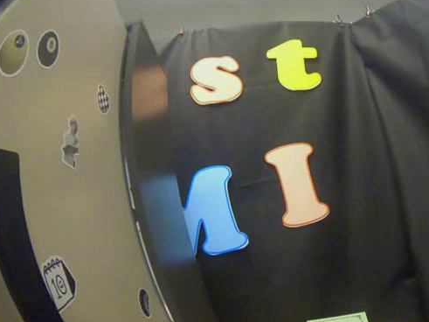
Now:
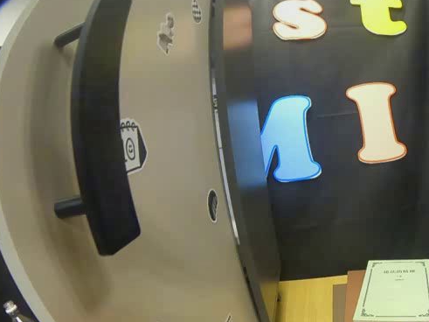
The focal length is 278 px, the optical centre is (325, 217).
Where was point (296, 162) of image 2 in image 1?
[223, 234]
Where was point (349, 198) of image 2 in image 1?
[279, 262]
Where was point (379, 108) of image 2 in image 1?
[298, 170]
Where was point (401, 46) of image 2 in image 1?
[317, 100]
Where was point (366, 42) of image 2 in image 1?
[282, 100]
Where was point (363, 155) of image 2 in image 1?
[287, 219]
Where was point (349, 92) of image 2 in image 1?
[267, 156]
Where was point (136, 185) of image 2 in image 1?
[71, 316]
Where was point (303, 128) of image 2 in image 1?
[226, 199]
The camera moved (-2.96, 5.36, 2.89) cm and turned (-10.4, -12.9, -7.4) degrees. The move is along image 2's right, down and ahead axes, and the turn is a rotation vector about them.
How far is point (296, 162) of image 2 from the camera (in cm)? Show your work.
In image 1: (223, 234)
Lens distortion: too large to triangulate
Estimated depth ≈ 79.6 cm
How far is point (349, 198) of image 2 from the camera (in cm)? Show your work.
In image 1: (279, 262)
Lens distortion: too large to triangulate
Estimated depth ≈ 82.5 cm
